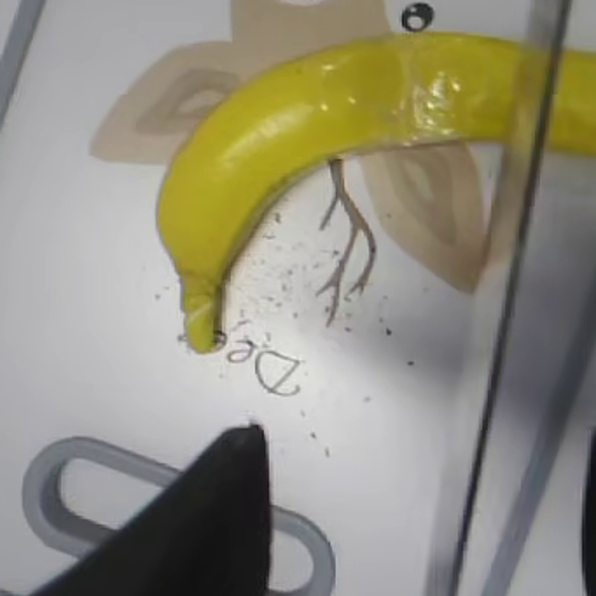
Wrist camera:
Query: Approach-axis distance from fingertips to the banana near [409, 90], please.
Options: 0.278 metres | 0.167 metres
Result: 0.167 metres
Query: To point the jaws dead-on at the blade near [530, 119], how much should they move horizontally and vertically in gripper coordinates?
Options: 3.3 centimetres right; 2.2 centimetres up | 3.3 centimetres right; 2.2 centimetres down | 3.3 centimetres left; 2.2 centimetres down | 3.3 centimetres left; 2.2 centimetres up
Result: 3.3 centimetres right; 2.2 centimetres up
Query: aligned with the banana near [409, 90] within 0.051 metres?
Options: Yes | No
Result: Yes
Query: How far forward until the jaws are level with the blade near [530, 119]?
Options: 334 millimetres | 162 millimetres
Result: 162 millimetres
